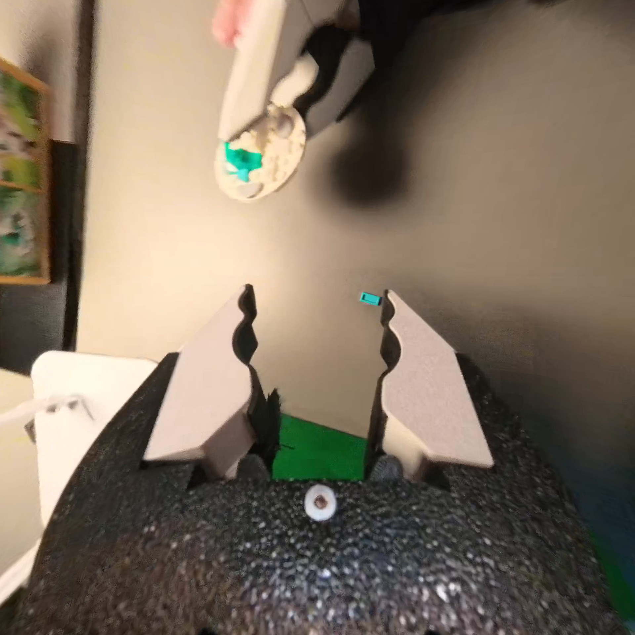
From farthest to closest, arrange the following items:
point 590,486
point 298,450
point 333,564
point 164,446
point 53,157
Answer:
point 53,157 > point 590,486 > point 298,450 > point 164,446 > point 333,564

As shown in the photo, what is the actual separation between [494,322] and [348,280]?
0.409 feet

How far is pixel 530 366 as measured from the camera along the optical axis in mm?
217

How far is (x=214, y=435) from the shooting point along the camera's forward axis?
6.5 cm

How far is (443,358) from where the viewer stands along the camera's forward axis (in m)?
0.089

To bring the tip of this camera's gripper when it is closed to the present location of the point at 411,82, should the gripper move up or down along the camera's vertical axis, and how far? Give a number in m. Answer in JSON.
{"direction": "up", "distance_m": 0.171}

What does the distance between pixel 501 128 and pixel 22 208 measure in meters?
0.423

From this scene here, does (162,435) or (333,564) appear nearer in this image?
(333,564)

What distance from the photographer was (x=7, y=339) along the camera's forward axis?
29.9cm

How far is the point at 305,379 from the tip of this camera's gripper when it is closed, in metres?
0.122

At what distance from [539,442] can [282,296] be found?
25.1 centimetres

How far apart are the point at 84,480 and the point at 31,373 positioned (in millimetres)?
357

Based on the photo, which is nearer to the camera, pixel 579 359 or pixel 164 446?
pixel 164 446

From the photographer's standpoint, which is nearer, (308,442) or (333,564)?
(333,564)

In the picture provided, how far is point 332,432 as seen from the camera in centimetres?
24.2

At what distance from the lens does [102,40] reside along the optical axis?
246mm

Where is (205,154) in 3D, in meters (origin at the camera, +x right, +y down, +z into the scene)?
(-0.102, -0.148, 0.243)

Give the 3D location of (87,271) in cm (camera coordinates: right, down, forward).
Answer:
(-23.8, -4.7, 27.5)

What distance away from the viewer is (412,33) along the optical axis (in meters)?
0.207

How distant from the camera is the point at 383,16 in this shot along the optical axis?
0.151 metres

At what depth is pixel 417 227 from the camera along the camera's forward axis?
0.221 meters

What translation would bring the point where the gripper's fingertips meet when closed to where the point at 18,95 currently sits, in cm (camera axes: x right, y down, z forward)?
(-26.7, -18.2, 8.5)

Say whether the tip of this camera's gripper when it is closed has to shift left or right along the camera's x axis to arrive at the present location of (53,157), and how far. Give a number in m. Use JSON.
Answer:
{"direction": "left", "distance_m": 0.266}

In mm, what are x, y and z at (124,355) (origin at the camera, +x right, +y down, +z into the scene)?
(-201, 39, 278)

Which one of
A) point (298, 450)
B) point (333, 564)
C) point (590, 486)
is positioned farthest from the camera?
point (590, 486)

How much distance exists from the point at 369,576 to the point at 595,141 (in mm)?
300

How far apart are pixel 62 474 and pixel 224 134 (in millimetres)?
392
